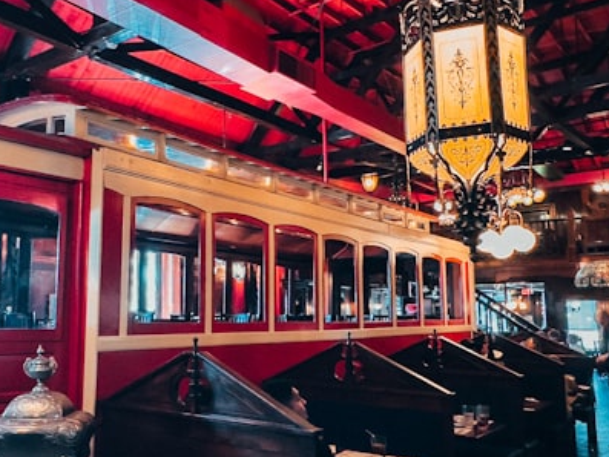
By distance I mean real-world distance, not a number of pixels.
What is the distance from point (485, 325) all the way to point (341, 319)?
8.62 meters

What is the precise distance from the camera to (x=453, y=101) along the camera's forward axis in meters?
3.75

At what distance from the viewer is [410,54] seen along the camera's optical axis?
13.4 ft

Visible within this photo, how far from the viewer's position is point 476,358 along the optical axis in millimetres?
6252

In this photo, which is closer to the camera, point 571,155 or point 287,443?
point 287,443

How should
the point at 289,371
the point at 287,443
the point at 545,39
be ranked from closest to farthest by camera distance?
the point at 287,443 < the point at 289,371 < the point at 545,39

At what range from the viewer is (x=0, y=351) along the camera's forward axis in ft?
10.6

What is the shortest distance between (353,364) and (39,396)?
113 inches

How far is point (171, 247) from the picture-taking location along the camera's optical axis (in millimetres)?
5434

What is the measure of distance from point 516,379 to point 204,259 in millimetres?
3326

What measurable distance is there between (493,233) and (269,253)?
15.6 feet

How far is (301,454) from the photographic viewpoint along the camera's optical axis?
9.13 feet

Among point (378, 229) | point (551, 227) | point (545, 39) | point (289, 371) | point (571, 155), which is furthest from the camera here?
point (551, 227)

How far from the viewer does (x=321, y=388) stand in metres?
4.96

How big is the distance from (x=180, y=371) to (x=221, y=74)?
11.2 feet

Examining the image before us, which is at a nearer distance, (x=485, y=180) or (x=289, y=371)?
(x=485, y=180)

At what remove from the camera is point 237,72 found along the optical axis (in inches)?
222

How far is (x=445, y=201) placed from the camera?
20.0 feet

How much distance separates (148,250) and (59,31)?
2.65 m

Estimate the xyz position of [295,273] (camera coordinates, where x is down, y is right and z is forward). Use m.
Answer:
(0.61, -0.19, 7.06)

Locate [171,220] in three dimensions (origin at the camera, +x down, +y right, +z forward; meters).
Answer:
(-0.07, -1.32, 5.09)

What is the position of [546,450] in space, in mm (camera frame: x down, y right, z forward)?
(2620, 2731, 6697)
